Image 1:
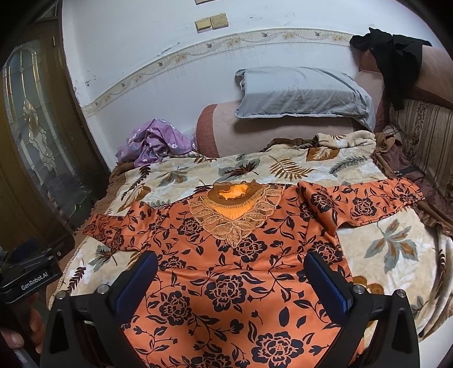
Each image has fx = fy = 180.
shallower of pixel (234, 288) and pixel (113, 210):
pixel (234, 288)
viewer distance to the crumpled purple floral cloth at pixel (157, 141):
75.0 cm
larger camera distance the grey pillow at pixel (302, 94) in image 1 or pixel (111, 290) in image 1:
the grey pillow at pixel (302, 94) in image 1
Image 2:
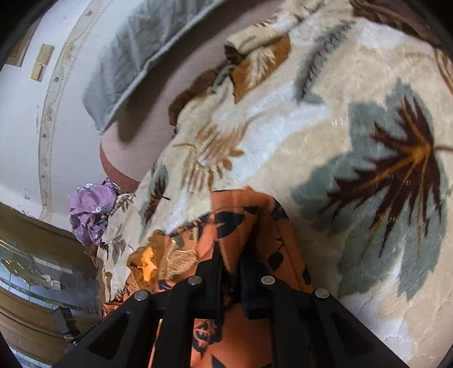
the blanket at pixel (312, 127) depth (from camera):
13.1 cm
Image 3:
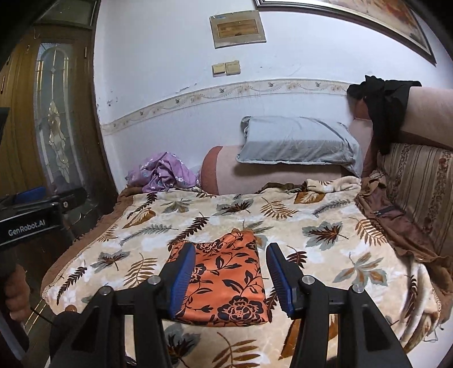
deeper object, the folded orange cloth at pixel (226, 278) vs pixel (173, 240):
pixel (173, 240)
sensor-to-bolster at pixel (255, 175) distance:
83.3 cm
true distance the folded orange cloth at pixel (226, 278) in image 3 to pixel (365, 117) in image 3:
111.6 cm
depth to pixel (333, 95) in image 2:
12.5 cm
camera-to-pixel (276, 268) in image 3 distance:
8.9 cm
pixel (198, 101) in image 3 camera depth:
104.5 cm
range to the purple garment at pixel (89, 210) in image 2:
48.1 cm
